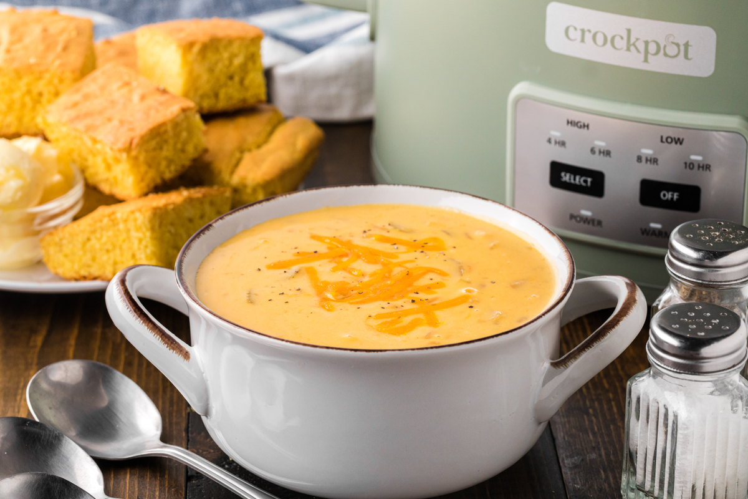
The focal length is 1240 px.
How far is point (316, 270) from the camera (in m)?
0.41
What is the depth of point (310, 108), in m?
0.68
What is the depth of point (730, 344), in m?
0.36
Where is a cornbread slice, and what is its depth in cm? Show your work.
Location: (132, 233)
Endpoints: (44, 262), (229, 199)
Size in pixels = √((229 - 44)² + (262 - 199)²) = 195 px
True size ≈ 7.8 cm
Depth = focal length · true size / size in pixels = 1240 · 7.8 / 195 = 49.6 cm
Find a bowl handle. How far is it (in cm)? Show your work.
Location: (596, 342)
Endpoints: (539, 420), (629, 280)
Size in pixels = √((629 - 539)² + (420 - 280)²) = 166 px
True size ≈ 5.1 cm
Depth = focal length · true size / size in pixels = 1240 · 5.1 / 166 = 38.1 cm
